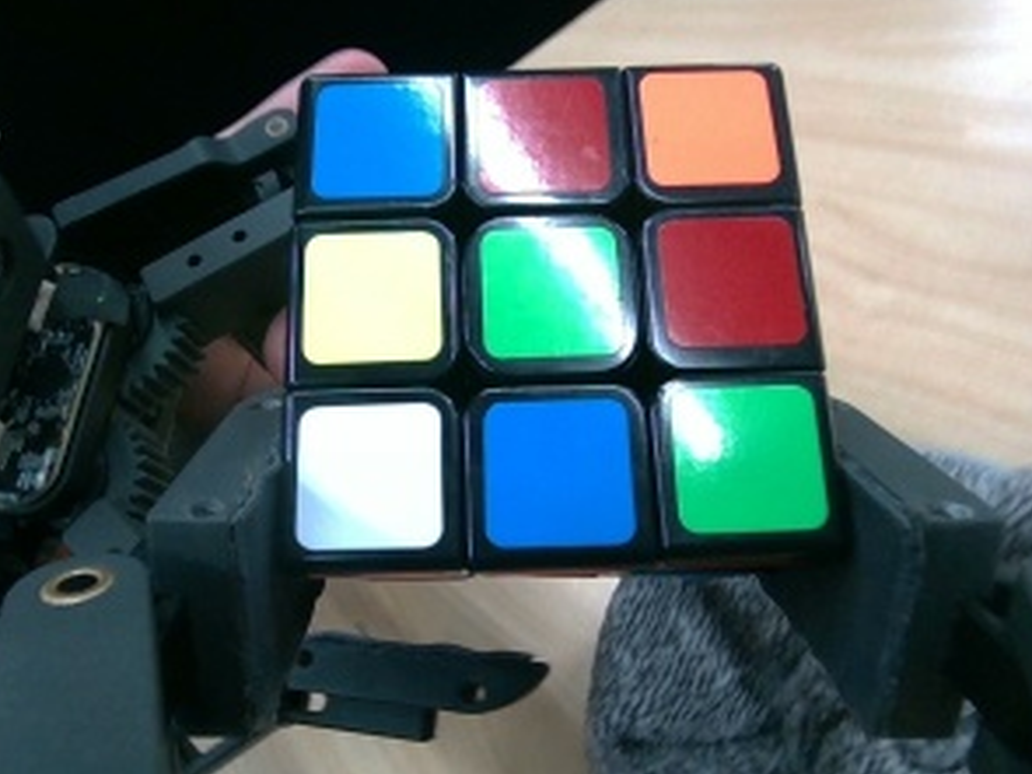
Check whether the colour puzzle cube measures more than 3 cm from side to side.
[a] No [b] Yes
b

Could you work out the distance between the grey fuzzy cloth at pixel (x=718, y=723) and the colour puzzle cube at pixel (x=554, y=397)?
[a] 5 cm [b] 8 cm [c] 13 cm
c

